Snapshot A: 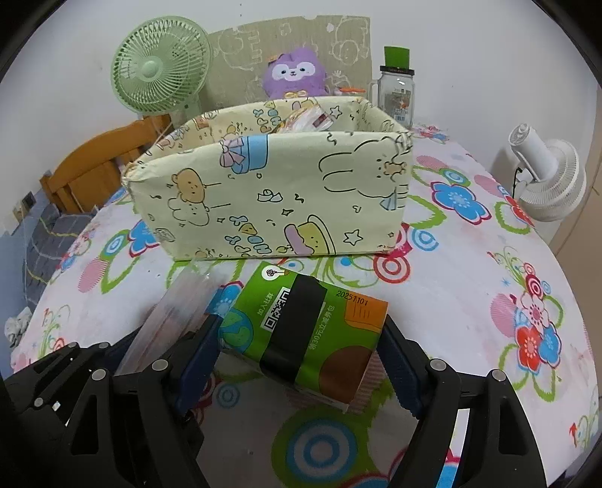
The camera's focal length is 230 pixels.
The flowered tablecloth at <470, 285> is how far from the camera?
14.5 cm

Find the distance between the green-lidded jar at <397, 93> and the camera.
33.8 cm

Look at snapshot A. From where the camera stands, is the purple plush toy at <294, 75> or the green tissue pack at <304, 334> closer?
The green tissue pack

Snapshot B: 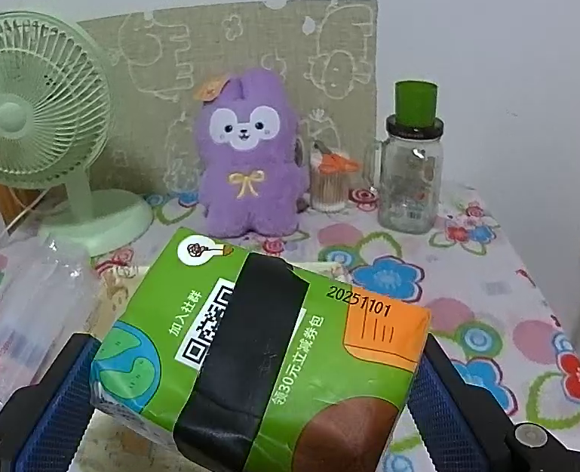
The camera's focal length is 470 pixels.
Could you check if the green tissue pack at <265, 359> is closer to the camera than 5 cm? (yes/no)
No

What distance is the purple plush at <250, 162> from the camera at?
56.5 cm

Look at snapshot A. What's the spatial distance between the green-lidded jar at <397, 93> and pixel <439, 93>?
22.1 cm

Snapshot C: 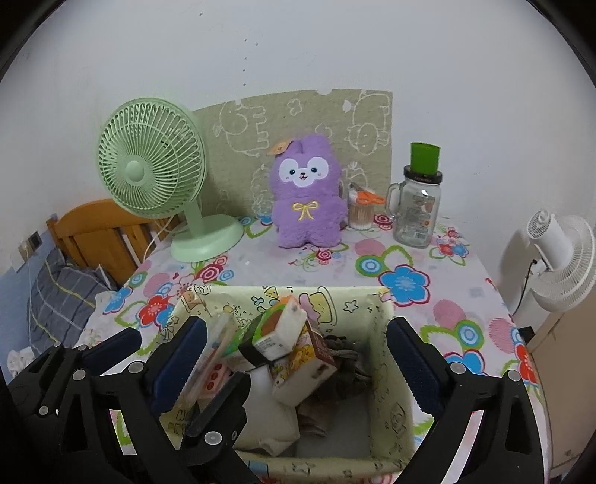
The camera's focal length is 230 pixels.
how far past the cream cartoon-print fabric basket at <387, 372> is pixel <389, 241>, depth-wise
26.5 cm

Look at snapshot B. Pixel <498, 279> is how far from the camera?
49.4 cm

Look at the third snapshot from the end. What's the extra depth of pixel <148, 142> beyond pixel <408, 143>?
42.7 cm

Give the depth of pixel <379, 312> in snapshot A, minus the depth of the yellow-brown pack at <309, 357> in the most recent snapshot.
-4.5 cm

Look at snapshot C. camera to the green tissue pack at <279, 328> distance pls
16.3 cm

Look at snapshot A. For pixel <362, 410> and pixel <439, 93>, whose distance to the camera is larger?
Pixel <439, 93>

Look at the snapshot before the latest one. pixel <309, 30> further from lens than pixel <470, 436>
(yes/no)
Yes

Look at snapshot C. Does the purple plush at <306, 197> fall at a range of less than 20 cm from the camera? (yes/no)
No

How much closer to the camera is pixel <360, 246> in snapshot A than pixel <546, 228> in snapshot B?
58.4 cm

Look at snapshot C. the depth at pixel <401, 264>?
35.5 cm

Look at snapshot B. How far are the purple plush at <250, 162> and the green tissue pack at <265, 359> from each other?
48.0 cm

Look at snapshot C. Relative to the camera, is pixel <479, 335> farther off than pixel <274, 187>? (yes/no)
No

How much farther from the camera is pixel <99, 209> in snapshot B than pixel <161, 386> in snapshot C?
56.2 cm

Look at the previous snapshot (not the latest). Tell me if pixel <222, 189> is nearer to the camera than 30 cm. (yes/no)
No

